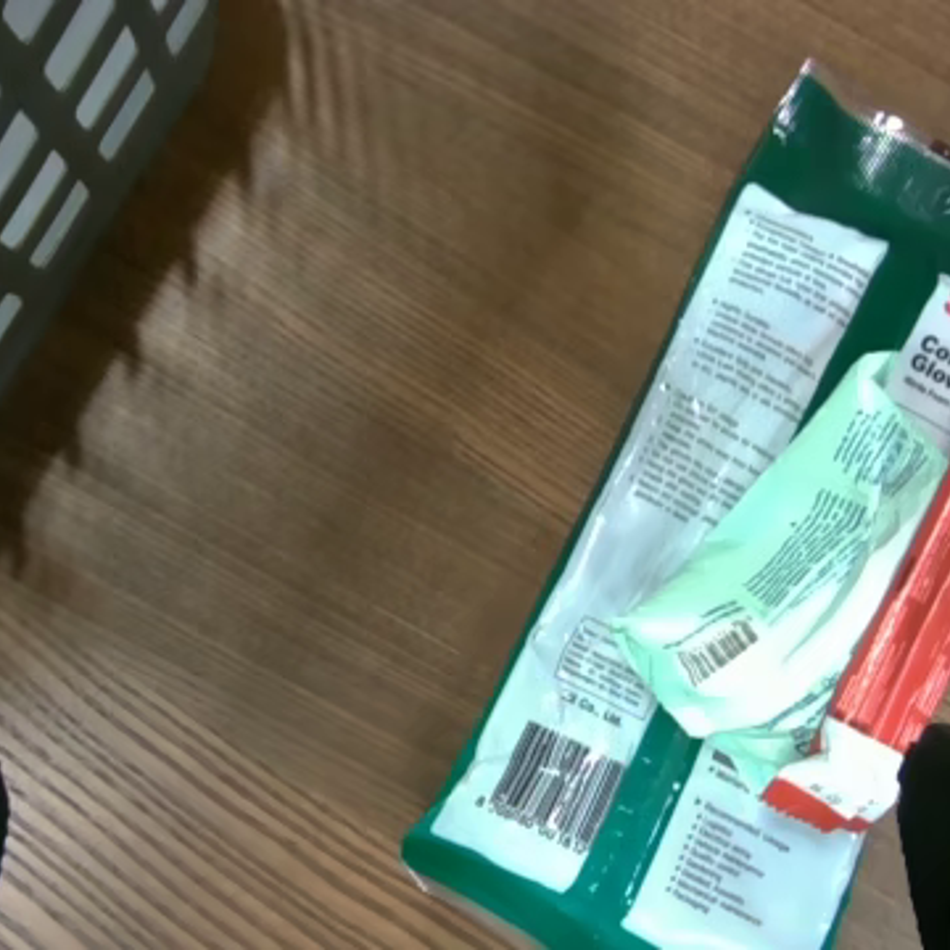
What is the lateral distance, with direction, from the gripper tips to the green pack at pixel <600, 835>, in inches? Roughly 2 in right for the green pack at pixel <600, 835>.
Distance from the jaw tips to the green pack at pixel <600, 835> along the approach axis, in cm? Roughly 12 cm.
